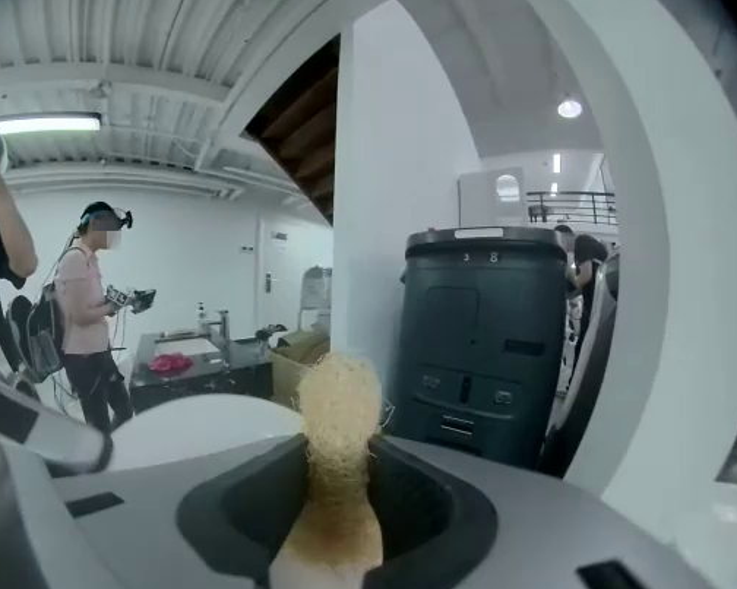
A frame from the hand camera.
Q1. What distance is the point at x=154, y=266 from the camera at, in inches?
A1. Depth: 79.8 in.

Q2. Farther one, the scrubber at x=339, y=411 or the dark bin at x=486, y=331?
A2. Farther: the dark bin

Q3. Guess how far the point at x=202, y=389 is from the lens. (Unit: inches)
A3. Close to 21.5 in.

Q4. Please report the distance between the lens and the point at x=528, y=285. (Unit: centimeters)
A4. It's about 55.6 cm away.

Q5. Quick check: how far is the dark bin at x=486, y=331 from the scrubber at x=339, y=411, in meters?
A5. Around 0.622 m.

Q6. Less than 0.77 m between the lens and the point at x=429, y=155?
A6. Nope

